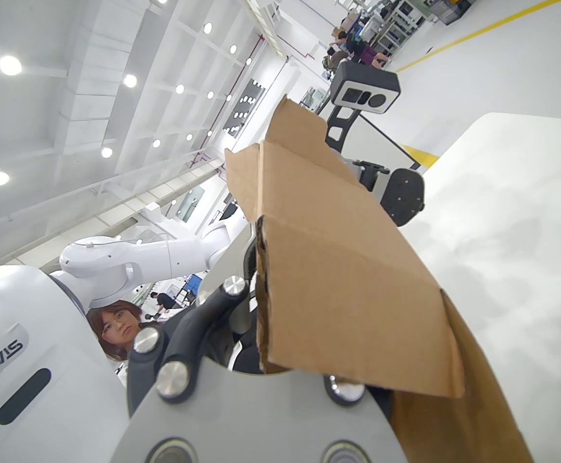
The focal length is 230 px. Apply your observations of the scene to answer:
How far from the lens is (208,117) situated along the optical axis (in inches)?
256.43

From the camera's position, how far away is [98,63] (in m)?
3.26

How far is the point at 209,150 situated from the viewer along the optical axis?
6718 millimetres

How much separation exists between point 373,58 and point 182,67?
3.89 m

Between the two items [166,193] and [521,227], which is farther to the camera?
[166,193]

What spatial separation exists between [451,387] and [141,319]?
117.8 cm

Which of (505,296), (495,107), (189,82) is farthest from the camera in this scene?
(189,82)

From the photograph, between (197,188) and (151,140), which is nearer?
(151,140)

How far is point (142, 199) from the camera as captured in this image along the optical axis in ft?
19.05

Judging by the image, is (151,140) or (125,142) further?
(151,140)

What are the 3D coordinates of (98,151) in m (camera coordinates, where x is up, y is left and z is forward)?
(1.603, 3.654, 4.275)

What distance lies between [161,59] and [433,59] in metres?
4.68

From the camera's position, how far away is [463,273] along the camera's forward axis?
32.0cm

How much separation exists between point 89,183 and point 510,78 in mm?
6262

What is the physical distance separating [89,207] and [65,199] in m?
0.68

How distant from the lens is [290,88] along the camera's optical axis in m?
5.72

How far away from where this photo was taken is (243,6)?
193.73 inches

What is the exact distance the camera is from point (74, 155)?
386.9 cm

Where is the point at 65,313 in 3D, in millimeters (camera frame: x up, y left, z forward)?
(-121, 318, 317)

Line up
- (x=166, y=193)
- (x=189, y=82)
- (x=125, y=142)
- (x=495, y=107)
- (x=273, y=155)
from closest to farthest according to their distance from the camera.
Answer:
(x=273, y=155) < (x=495, y=107) < (x=125, y=142) < (x=189, y=82) < (x=166, y=193)

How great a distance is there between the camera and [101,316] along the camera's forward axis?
86.7 centimetres

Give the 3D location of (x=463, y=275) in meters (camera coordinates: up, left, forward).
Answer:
(-0.060, -0.254, 0.319)

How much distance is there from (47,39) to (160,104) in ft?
7.70
